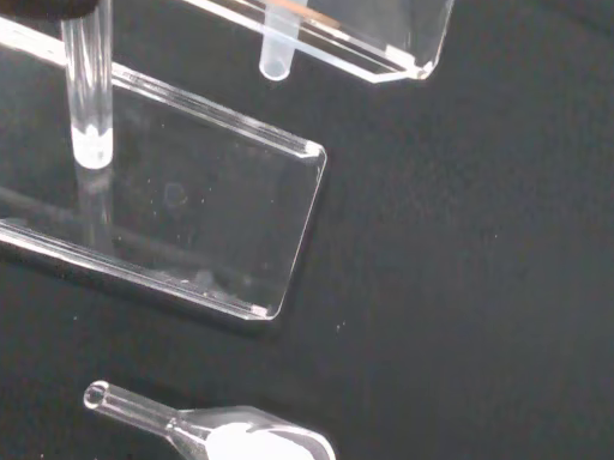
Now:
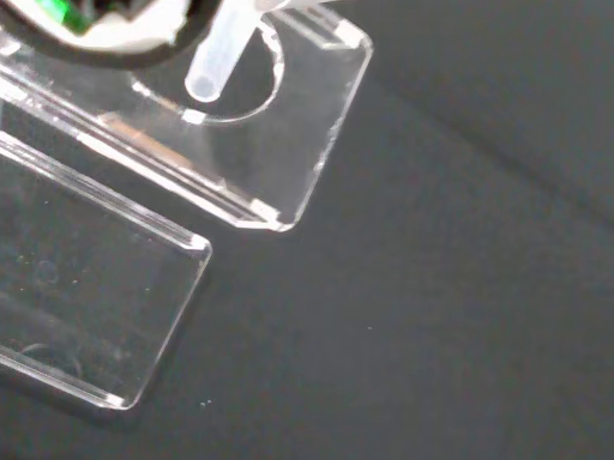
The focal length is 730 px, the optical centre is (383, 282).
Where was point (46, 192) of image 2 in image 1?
[160, 116]
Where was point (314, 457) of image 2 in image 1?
[462, 369]
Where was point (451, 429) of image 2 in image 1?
[605, 331]
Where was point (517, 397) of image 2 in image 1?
out of view
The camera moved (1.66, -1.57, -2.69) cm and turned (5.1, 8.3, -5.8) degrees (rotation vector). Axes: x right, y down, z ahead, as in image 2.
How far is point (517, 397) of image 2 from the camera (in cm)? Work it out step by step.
In image 1: out of view, so can't triangulate
Depth ≈ 47.1 cm
